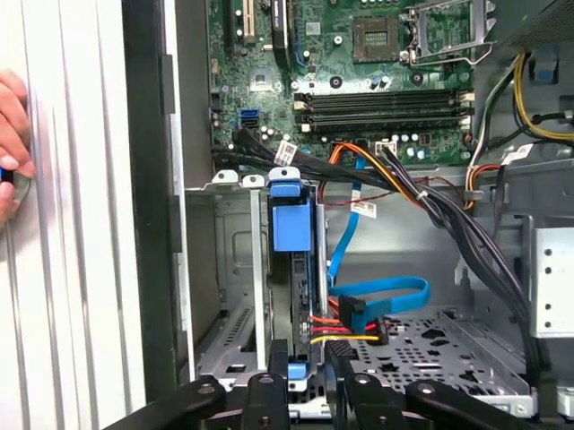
closer to camera: the blue plastic latch located at x=291, y=219 or the motherboard located at x=311, y=73?
Options: the motherboard | the blue plastic latch
Answer: the blue plastic latch
need width of the blue plastic latch located at x=291, y=219
Options: 2.1 cm | 1.1 cm
Answer: 2.1 cm
How long would a straight line from the blue plastic latch located at x=291, y=219 to the motherboard located at x=311, y=73 be?
Options: 42.0 cm | 19.4 cm
Answer: 19.4 cm
